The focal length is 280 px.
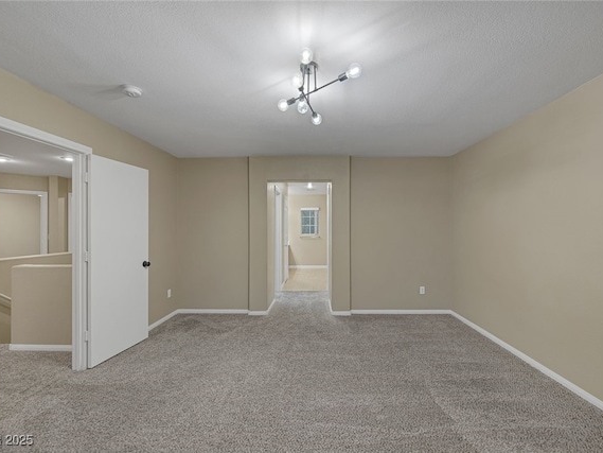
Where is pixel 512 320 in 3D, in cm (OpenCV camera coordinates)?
(228, 102, 298)

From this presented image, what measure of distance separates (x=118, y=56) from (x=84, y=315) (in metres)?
2.35

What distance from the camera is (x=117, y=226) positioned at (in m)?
3.15

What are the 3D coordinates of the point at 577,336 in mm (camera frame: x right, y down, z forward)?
(2237, 893, 2211)

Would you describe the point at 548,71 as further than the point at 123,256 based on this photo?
No

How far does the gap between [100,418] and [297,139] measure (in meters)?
3.20

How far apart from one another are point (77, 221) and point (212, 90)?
71.9 inches

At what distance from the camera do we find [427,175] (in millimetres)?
4458

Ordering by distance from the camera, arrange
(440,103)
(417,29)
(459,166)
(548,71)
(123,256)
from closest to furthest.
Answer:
(417,29)
(548,71)
(440,103)
(123,256)
(459,166)

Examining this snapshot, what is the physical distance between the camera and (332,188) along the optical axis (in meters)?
4.44

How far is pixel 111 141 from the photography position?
318 cm

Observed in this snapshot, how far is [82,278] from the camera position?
9.22 ft

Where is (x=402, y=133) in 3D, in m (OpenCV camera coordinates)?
(1.19, -1.09, 3.29)

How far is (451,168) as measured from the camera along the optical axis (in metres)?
4.37

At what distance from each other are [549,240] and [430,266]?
2.04 m

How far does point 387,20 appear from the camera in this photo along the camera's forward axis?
1.49 m

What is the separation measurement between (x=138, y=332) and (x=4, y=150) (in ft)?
9.74

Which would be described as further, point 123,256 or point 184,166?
point 184,166

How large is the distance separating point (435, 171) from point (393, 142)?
1.22m

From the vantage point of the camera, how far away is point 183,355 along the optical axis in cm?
308

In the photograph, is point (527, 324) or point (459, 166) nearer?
point (527, 324)

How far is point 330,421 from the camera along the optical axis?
1979 mm

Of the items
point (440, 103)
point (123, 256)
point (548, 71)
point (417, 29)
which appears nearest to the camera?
point (417, 29)
